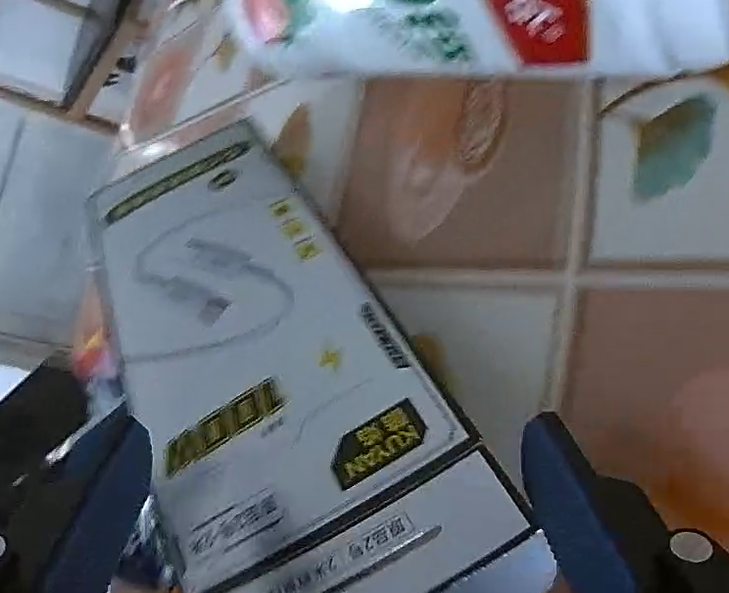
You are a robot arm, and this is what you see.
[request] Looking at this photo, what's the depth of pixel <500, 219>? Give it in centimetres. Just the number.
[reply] 17.2
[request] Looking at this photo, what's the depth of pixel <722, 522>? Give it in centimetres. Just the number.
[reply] 10.8
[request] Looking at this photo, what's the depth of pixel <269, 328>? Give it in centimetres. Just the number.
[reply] 16.5
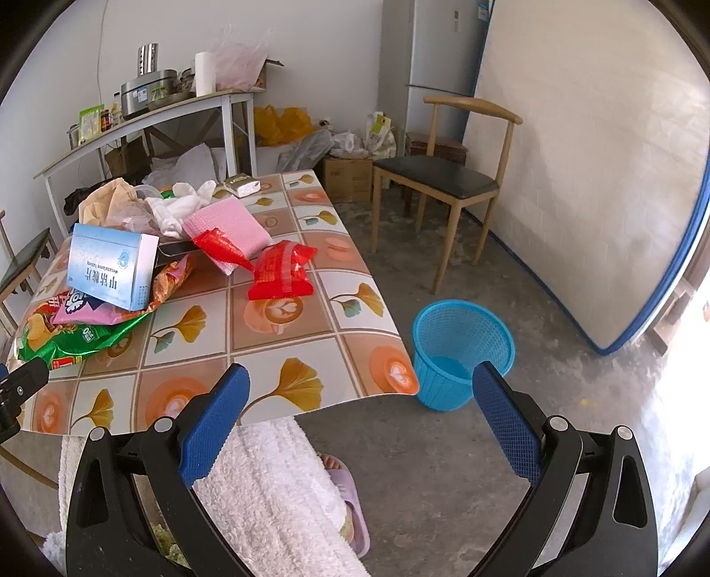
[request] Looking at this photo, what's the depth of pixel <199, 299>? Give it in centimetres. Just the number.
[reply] 25.5
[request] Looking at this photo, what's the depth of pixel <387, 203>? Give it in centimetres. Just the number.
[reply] 160.0
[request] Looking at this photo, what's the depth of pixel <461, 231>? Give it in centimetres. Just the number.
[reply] 142.1
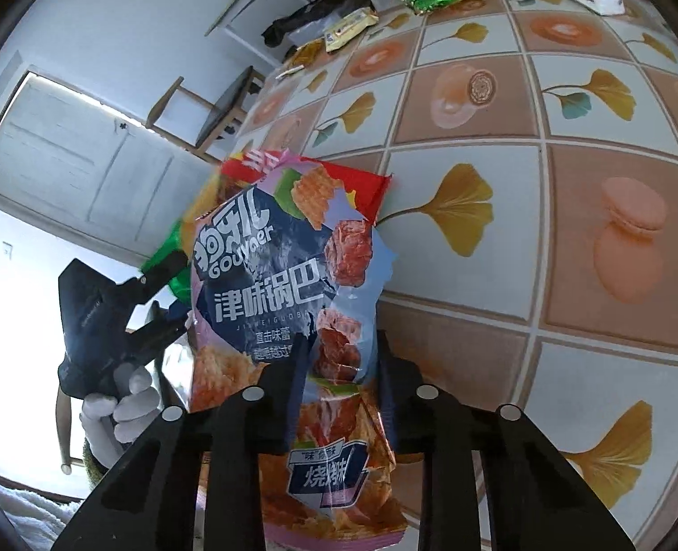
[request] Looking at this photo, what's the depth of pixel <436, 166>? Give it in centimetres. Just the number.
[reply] 14.4
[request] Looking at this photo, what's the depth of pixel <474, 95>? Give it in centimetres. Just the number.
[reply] 13.4
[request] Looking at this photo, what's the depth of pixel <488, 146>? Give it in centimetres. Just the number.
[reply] 12.4
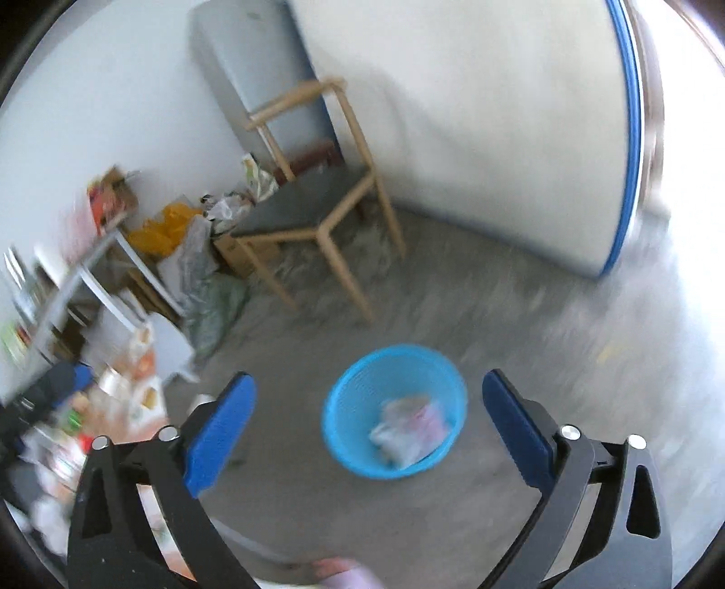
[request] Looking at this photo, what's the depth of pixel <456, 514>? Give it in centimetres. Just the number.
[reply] 45.4
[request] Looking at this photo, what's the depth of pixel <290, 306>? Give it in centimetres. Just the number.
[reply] 112.8
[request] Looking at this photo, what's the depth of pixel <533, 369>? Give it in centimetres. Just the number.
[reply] 61.0
